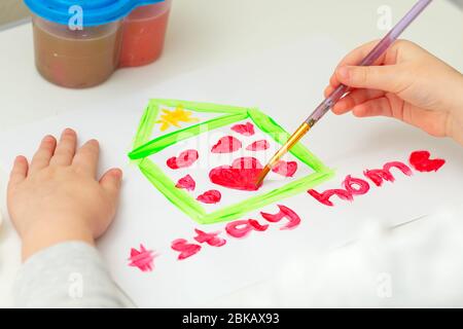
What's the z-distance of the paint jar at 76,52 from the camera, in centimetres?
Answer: 85.2 centimetres
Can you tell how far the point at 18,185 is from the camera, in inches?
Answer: 30.6 inches
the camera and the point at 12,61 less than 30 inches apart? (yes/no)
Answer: No
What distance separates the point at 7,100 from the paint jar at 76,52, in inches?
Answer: 2.5 inches
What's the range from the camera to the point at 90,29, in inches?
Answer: 33.3 inches
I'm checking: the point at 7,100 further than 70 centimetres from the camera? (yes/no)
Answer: Yes
